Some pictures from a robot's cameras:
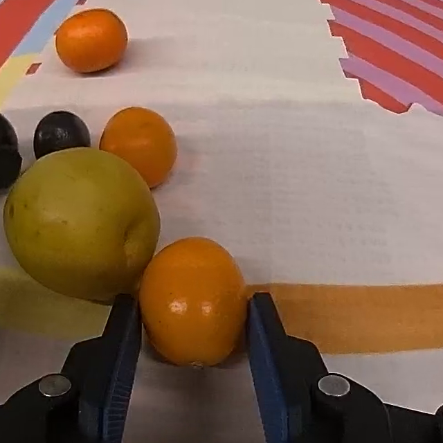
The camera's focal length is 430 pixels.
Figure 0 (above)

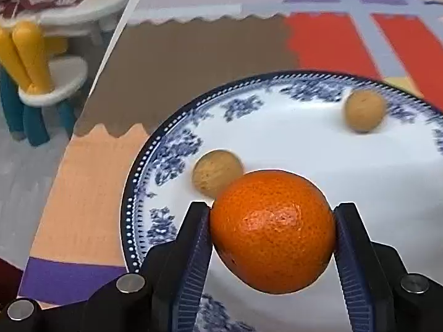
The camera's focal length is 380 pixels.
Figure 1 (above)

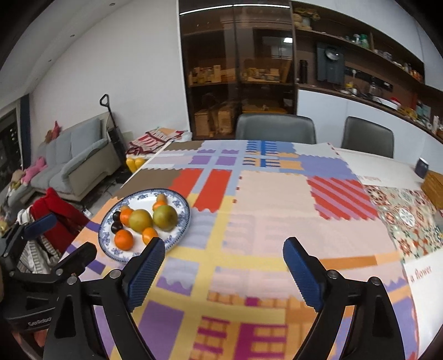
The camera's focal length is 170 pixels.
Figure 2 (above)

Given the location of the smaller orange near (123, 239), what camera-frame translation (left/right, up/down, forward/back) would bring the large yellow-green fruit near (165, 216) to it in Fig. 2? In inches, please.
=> left by 3.0; down by 1.6; back by 1.3
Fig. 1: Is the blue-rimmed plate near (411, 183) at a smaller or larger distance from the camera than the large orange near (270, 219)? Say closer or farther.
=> farther
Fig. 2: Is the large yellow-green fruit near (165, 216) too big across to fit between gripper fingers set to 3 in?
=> no
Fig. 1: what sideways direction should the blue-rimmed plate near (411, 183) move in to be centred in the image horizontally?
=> left
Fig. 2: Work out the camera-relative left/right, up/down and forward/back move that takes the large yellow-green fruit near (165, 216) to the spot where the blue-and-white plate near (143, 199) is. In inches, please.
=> left by 3.7; up by 1.0; forward by 3.9
